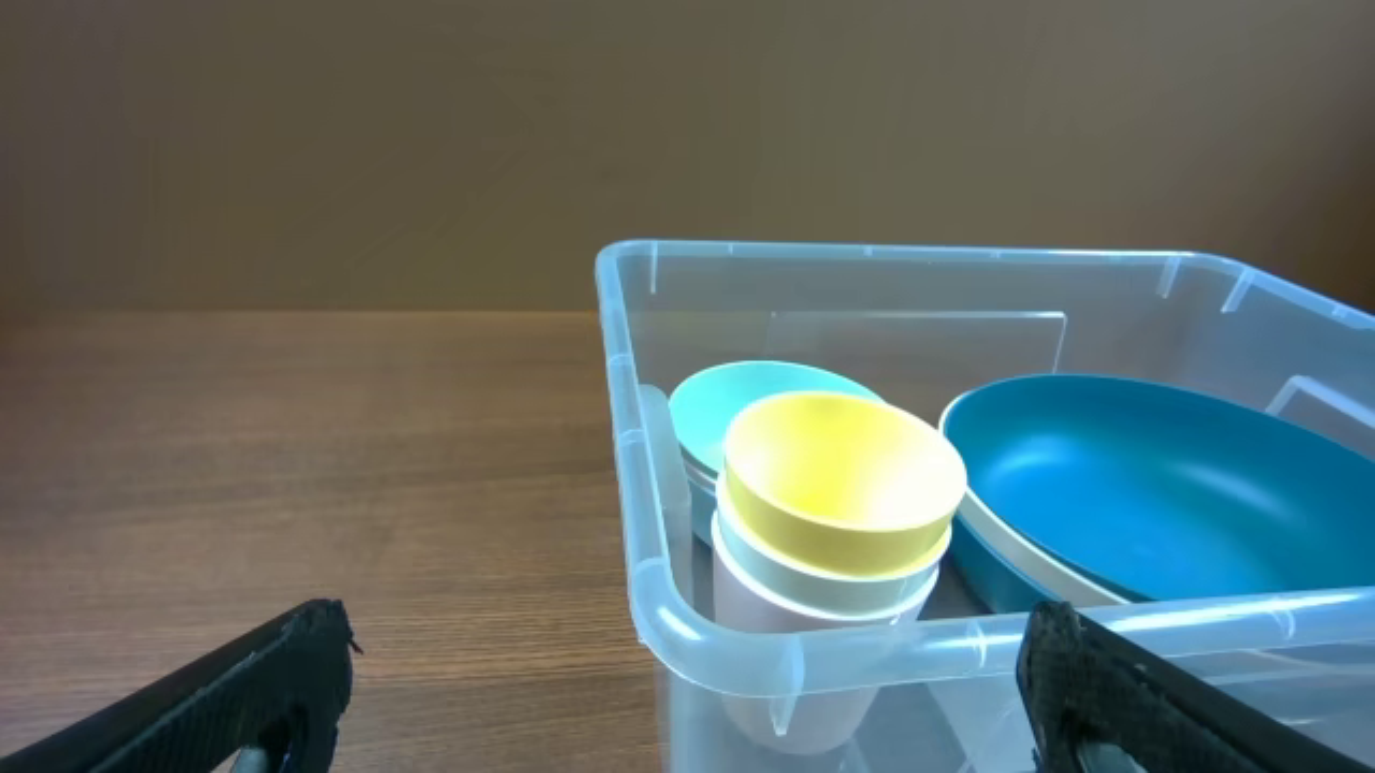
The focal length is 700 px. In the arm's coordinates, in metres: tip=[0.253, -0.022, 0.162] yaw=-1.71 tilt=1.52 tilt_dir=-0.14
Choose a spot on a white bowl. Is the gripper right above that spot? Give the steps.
White bowl: at (838, 593)
Going straight down, the gripper lands: below the image
Offset right in the image ~ 0.048 m
Offset up in the image ~ 0.079 m
Image right, in the arm's axes = (cos(yaw), sin(yaw)) = (cos(-1.71), sin(-1.71)) = (-0.139, -0.990)
Image up, in the arm's axes = (-sin(yaw), cos(yaw)) = (0.990, -0.139)
Move = offset right * image right + offset up * image up = 0.048 * (-0.139, -0.990) + 0.079 * (0.990, -0.139) = (0.072, -0.059) m
New position = tip + move = (0.253, -0.022) + (0.072, -0.059) = (0.325, -0.081) m
Length of the move = sqrt(0.072**2 + (-0.059)**2) = 0.093 m
Lined up (within 0.02 m)? 0.093 >= 0.02, so no
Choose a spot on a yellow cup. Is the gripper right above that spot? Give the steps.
Yellow cup: at (843, 473)
Going straight down, the gripper lands: below the image
Offset right in the image ~ 0.056 m
Offset up in the image ~ 0.123 m
Image right, in the arm's axes = (cos(yaw), sin(yaw)) = (cos(-1.71), sin(-1.71)) = (-0.139, -0.990)
Image up, in the arm's axes = (-sin(yaw), cos(yaw)) = (0.990, -0.139)
Move = offset right * image right + offset up * image up = 0.056 * (-0.139, -0.990) + 0.123 * (0.990, -0.139) = (0.114, -0.073) m
New position = tip + move = (0.253, -0.022) + (0.114, -0.073) = (0.367, -0.095) m
Length of the move = sqrt(0.114**2 + (-0.073)**2) = 0.135 m
Lined up (within 0.02 m)? 0.135 >= 0.02, so no
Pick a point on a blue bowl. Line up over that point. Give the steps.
Blue bowl: at (1191, 501)
Going straight down, the gripper lands: below the image
Offset right in the image ~ 0.272 m
Offset up in the image ~ 0.221 m
Image right, in the arm's axes = (cos(yaw), sin(yaw)) = (cos(-1.71), sin(-1.71)) = (-0.139, -0.990)
Image up, in the arm's axes = (-sin(yaw), cos(yaw)) = (0.990, -0.139)
Move = offset right * image right + offset up * image up = 0.272 * (-0.139, -0.990) + 0.221 * (0.990, -0.139) = (0.181, -0.300) m
New position = tip + move = (0.253, -0.022) + (0.181, -0.300) = (0.434, -0.322) m
Length of the move = sqrt(0.181**2 + (-0.300)**2) = 0.350 m
Lined up to begin with (within 0.02 m)? 0.350 >= 0.02, so no
